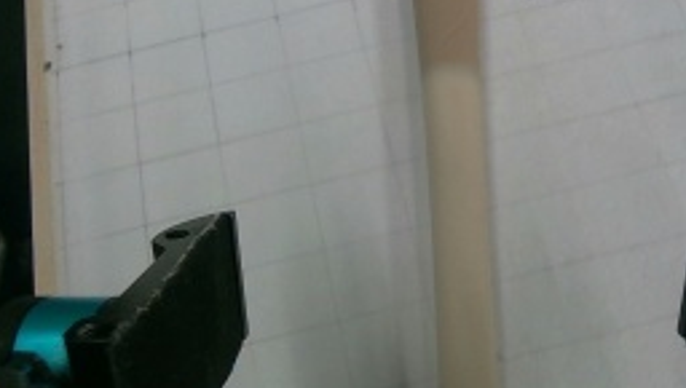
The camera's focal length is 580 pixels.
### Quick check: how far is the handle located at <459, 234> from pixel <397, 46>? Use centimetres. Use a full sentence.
The distance of the handle located at <459, 234> from pixel <397, 46> is about 6.1 cm.

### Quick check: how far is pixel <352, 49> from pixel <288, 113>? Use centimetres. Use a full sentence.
The distance of pixel <352, 49> from pixel <288, 113> is about 2.8 cm.

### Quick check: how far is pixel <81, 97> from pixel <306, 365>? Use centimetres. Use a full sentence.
The distance of pixel <81, 97> from pixel <306, 365> is about 10.9 cm.

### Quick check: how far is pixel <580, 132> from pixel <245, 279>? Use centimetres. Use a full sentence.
The distance of pixel <580, 132> from pixel <245, 279> is about 10.0 cm.

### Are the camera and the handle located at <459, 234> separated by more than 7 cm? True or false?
True

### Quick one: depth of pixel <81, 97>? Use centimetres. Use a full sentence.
The camera sees pixel <81, 97> at a depth of 18.8 cm.

